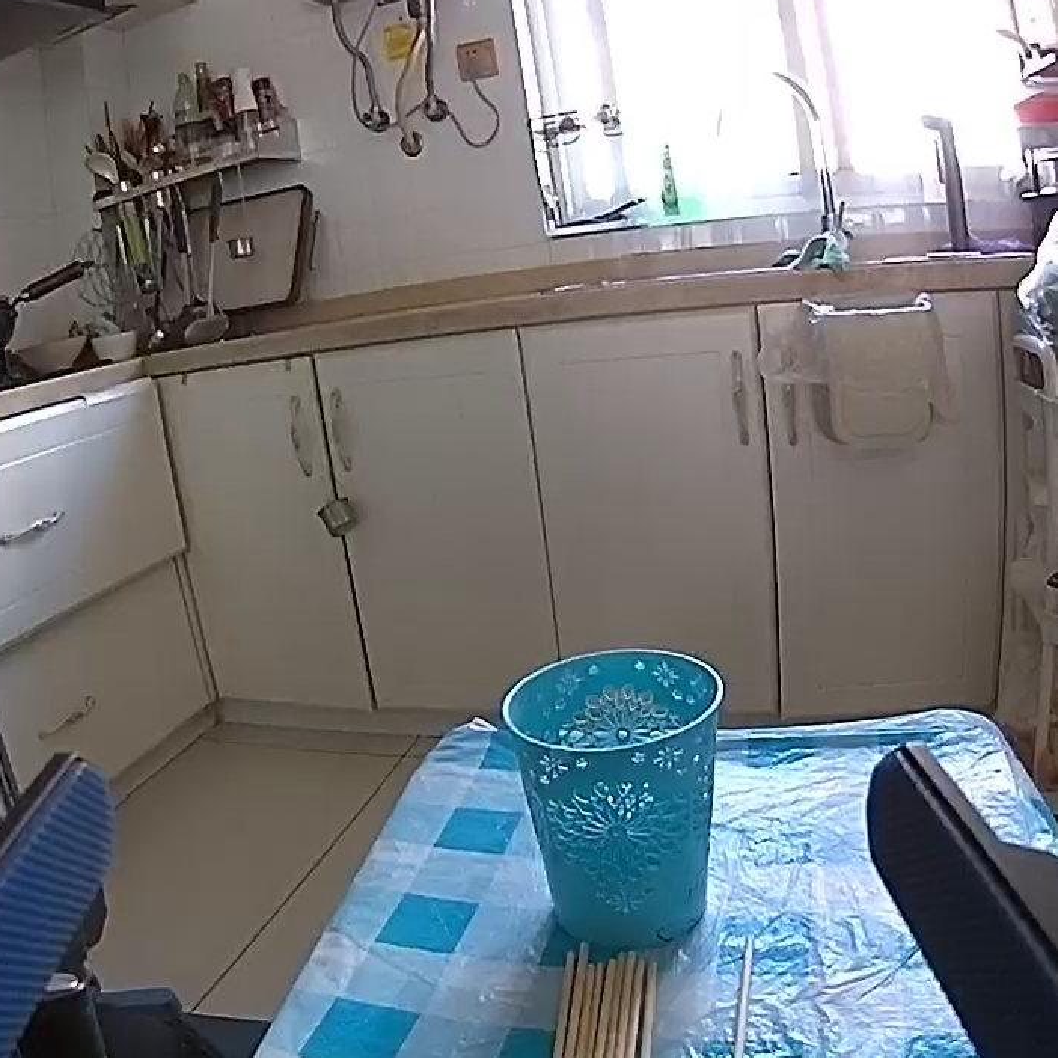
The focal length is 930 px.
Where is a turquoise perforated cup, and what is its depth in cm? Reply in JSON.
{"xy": [653, 755], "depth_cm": 48.0}
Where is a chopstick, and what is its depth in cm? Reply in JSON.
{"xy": [745, 939], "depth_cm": 51.4}
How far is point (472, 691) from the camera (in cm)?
163.6
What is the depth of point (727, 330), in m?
1.32
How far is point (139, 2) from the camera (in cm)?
184.9
